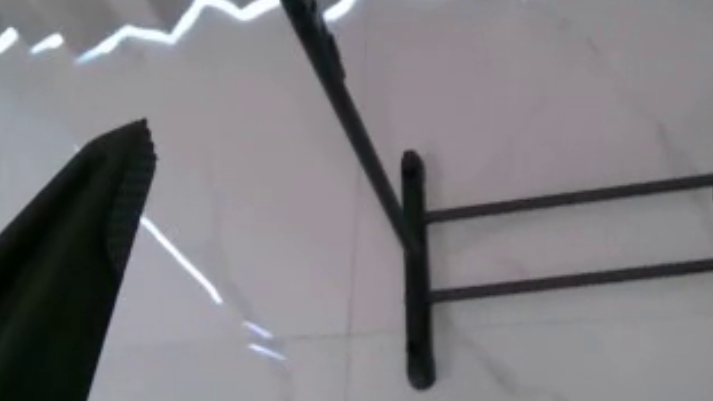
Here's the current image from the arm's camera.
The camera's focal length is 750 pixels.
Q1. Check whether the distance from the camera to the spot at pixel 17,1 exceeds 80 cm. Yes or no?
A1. Yes

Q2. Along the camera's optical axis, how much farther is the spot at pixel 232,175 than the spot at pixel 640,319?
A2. About 31 cm

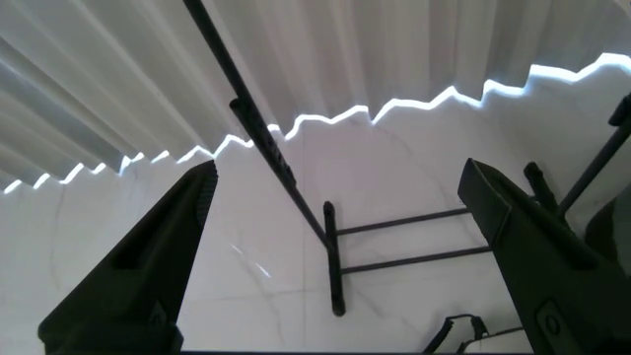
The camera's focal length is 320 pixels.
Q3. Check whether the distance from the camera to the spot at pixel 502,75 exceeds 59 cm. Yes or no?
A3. Yes

